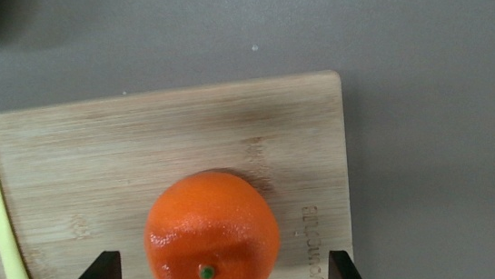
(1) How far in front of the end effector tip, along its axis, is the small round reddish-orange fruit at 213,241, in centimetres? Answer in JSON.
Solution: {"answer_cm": 1.1}
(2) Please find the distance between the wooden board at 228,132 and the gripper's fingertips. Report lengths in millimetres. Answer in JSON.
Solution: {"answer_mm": 81}
